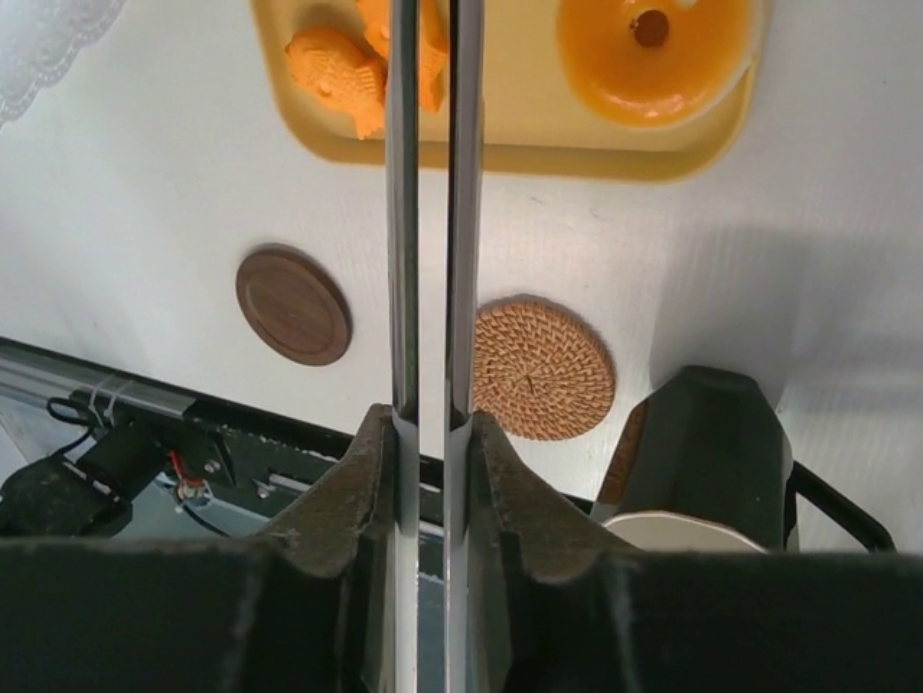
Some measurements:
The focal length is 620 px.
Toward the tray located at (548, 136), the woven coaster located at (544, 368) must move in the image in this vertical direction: up.
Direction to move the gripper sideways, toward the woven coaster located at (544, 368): right.
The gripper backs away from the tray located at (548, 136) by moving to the left.
